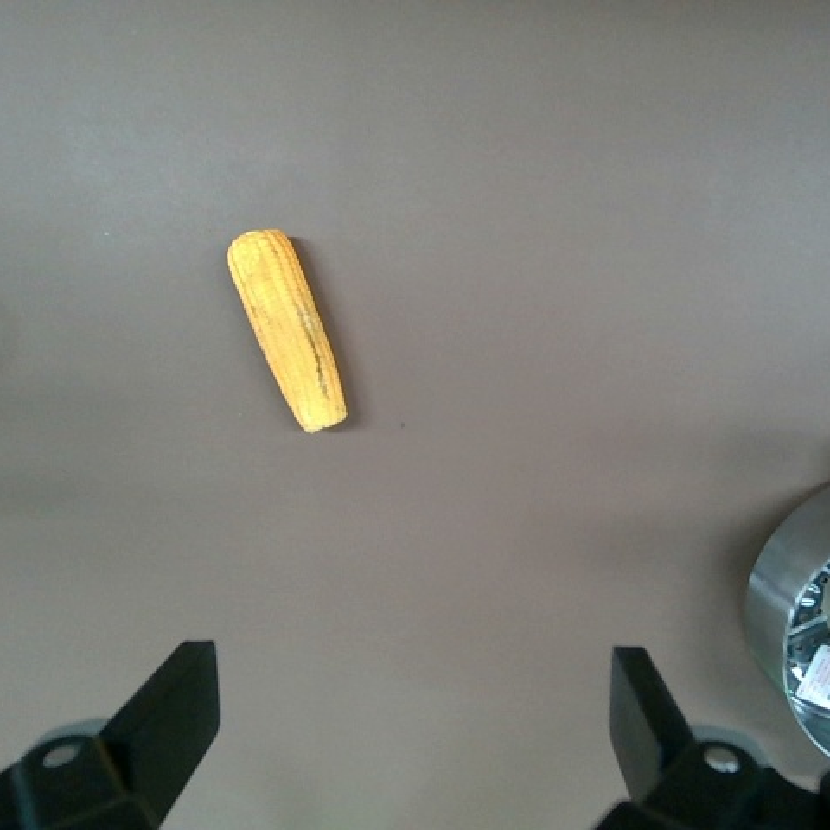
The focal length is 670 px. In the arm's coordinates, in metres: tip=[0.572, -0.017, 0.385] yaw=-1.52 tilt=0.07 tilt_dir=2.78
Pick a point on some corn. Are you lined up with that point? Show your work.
Corn: pixel (265, 268)
Spot straight below the gripper: (459, 407)
Error right in the picture: about -0.137 m
Error up in the picture: about 0.109 m
Picture right, in the arm's axes = (cos(yaw), sin(yaw)) = (cos(-1.52), sin(-1.52)) = (0.051, -0.999)
Picture up, in the arm's axes = (-sin(yaw), cos(yaw)) = (0.999, 0.051)
Move = error right * picture right + error up * picture up = -0.137 * (0.051, -0.999) + 0.109 * (0.999, 0.051) = (0.102, 0.142) m
New position = tip + move = (0.572, -0.017) + (0.102, 0.142) = (0.674, 0.125) m
Distance to move = sqrt(0.102^2 + 0.142^2) = 0.175 m
Lined up (within 0.02 m)? 0.175 >= 0.02, so no
